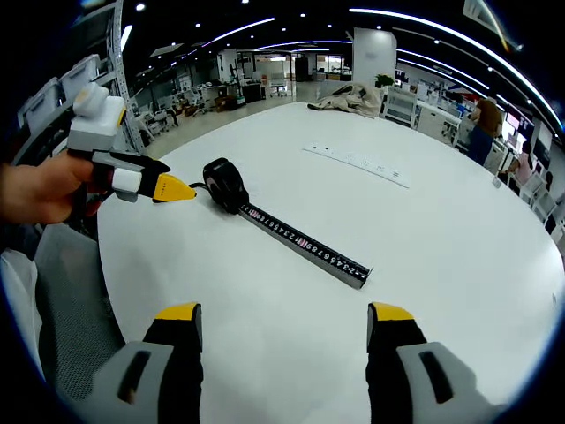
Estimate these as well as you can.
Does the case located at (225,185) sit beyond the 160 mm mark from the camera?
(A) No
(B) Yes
(B)
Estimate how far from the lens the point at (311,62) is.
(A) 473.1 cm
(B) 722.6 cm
(A)
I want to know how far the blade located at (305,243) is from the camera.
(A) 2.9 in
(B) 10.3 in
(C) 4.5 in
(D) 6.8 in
(B)
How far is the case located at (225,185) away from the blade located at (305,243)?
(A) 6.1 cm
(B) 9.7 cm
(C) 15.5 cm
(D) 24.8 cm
(C)
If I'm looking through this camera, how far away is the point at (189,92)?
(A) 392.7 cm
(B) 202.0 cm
(A)
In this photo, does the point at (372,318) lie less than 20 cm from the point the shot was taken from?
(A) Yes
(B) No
(A)
